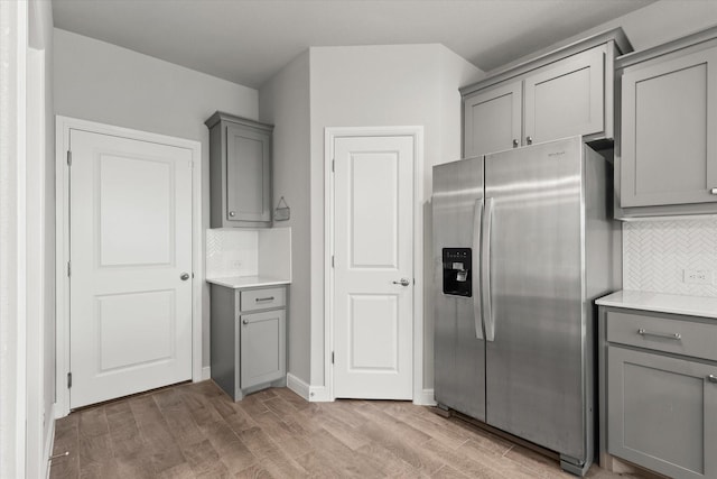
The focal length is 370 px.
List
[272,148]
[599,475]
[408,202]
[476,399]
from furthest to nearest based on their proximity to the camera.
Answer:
1. [272,148]
2. [408,202]
3. [476,399]
4. [599,475]

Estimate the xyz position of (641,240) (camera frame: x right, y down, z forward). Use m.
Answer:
(1.85, 0.01, 2.42)

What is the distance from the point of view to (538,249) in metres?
2.14

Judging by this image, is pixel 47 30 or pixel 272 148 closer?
pixel 47 30

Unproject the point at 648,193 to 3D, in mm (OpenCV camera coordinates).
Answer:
(1654, -262, 2111)

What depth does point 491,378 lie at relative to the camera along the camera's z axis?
7.65ft

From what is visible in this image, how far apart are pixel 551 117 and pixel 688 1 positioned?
994 mm

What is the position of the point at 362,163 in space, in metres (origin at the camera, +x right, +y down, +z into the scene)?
(0.03, -0.61, 2.94)

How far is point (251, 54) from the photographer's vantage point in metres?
3.12

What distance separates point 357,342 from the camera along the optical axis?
295 centimetres

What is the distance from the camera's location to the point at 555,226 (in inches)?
81.4

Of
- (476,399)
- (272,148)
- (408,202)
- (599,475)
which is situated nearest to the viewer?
(599,475)

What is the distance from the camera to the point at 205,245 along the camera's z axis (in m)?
3.42

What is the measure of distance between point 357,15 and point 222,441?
9.79 feet

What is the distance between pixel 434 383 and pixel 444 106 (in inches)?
83.8

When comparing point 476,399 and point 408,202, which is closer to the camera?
point 476,399

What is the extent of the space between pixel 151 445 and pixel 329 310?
56.7 inches

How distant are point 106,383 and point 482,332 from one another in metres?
2.85

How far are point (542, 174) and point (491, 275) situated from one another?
0.67 metres

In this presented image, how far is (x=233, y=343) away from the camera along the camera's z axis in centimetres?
295

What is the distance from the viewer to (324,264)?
2.98 meters

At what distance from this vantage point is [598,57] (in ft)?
7.67

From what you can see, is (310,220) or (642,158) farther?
(310,220)
